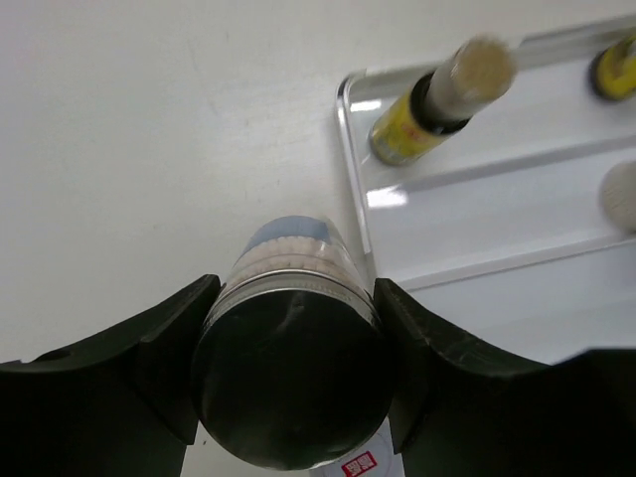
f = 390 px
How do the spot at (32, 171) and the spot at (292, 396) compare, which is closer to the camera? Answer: The spot at (292, 396).
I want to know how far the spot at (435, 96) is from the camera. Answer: Roughly 188 mm.
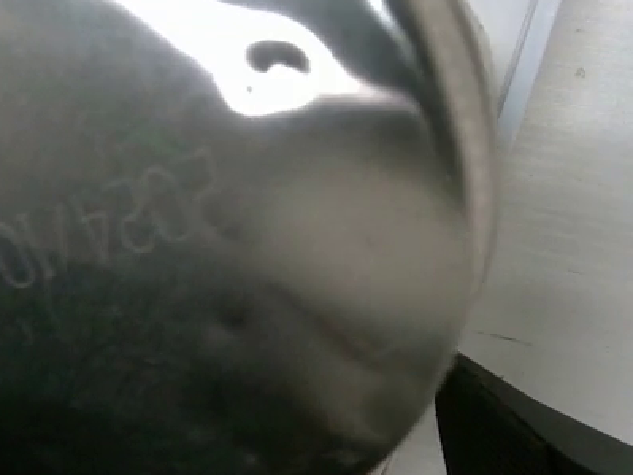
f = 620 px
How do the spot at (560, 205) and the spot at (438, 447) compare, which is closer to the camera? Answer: The spot at (560, 205).
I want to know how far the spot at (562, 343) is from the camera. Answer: Roughly 193 mm.
